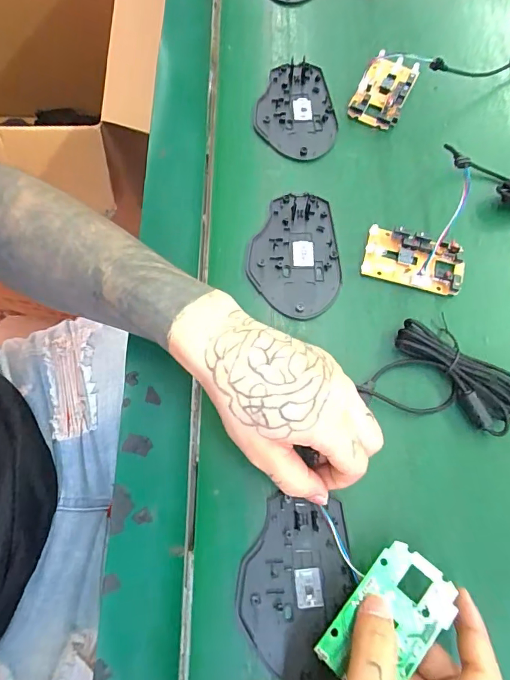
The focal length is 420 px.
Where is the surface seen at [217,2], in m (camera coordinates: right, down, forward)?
(-0.040, -0.361, 0.451)

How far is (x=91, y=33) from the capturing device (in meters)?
0.808

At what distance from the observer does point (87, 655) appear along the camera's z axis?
14.84 inches

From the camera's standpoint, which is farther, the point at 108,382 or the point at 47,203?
the point at 108,382

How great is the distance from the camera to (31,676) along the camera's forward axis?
35.8 centimetres

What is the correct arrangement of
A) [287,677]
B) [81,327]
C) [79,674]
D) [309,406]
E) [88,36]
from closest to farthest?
[309,406] → [287,677] → [79,674] → [81,327] → [88,36]

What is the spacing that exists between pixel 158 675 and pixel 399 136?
0.454 m

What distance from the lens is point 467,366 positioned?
0.993ft

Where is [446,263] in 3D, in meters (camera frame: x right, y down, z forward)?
(0.156, -0.063, 0.343)

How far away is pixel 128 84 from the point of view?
0.900 meters

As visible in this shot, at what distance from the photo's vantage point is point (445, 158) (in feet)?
1.256

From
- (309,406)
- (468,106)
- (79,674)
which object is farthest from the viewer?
(468,106)

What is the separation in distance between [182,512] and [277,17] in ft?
1.573

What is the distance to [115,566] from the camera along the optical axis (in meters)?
0.270

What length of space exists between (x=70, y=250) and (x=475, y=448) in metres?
0.310

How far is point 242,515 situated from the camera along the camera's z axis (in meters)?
0.280

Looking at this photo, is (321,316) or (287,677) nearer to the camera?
(287,677)

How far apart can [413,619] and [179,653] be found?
143 millimetres

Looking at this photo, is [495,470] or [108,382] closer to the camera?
[495,470]

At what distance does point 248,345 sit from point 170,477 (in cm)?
11.6

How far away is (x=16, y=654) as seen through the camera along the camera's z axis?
0.363 m

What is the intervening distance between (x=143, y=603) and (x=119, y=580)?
21 mm

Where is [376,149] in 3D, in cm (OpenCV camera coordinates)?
(11.0, -17.3, 38.2)
